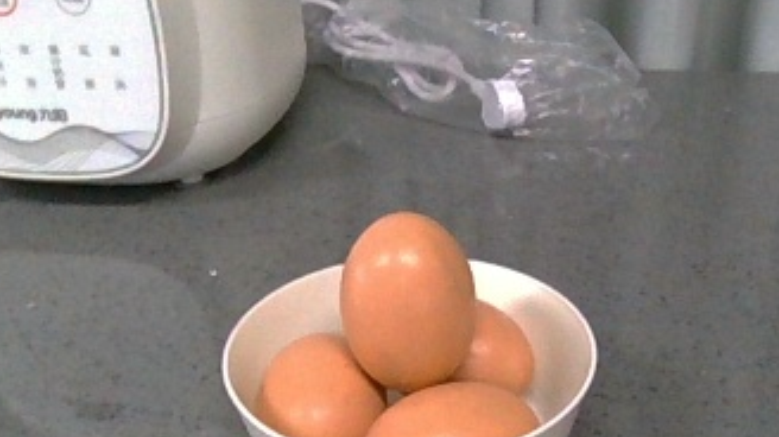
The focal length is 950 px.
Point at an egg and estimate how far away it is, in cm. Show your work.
Position in the image: (404, 281)
Edges: (407, 212), (407, 393)
Apparent span = 393 − 212 = 181 px
Physical span ≈ 5.7 cm
Distance from the camera = focal length × physical span ÷ apparent span = 950 × 5.7 ÷ 181 = 29.9 cm
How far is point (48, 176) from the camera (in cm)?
48.3
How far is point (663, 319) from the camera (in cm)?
40.7
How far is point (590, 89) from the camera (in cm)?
58.2
